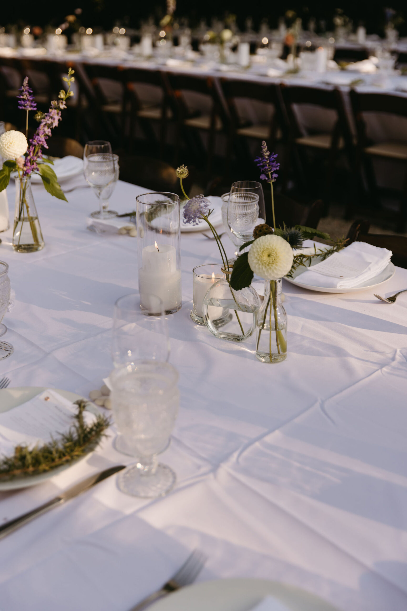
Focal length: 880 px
From the camera's viewpoint, the farther of the glass cylinder candle holder seen at x=158, y=250 and the clear wine glass seen at x=145, y=423 is the glass cylinder candle holder.
From the lens, the small glass bottle vase seen at x=271, y=325 is about 1.44 meters away.
The nearer to the camera, of the white pillar candle seen at x=160, y=276 and point x=26, y=406, is point x=26, y=406.
The real-world distance between the small glass bottle vase seen at x=271, y=325 and the glass cylinder candle holder seen at x=158, y=250 is approximately 0.26 meters.
Seen from the camera, point x=323, y=471 lies at a depth of 1.22 meters.
The distance of point x=290, y=383 from the clear wine glass seen at x=145, y=423 is about 0.33 meters.
